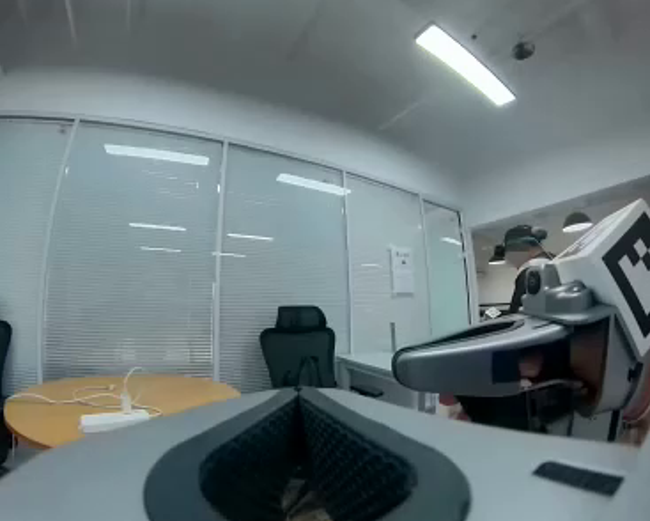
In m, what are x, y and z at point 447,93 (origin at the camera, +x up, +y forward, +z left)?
(1.869, 2.624, -1.407)

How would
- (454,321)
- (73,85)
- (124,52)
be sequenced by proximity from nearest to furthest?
1. (73,85)
2. (124,52)
3. (454,321)

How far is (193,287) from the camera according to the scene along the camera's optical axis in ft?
5.07

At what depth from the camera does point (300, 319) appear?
1658mm

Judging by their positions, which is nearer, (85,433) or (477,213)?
(85,433)

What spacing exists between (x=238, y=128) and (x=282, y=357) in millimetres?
1702

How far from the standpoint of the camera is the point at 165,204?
1.52m

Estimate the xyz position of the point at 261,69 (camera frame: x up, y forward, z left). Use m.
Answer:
(1.741, 2.081, 0.546)

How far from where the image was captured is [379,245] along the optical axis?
2421 millimetres

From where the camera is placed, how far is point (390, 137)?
2807mm

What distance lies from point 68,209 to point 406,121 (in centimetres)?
335.6

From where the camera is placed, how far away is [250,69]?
2.02 m

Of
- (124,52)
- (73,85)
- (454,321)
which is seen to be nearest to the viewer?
(73,85)

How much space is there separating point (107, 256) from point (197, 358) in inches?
33.16

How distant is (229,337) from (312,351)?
54.1cm

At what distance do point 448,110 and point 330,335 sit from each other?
116.42 inches

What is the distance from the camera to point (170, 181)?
5.105 ft

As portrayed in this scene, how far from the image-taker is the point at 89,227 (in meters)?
1.25

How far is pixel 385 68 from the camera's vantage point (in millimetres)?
2367

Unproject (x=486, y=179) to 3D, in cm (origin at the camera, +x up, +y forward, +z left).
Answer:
(106.8, 327.1, -217.0)

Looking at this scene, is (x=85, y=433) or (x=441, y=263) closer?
(x=85, y=433)

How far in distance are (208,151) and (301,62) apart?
149.6cm

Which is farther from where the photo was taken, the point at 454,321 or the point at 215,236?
the point at 454,321
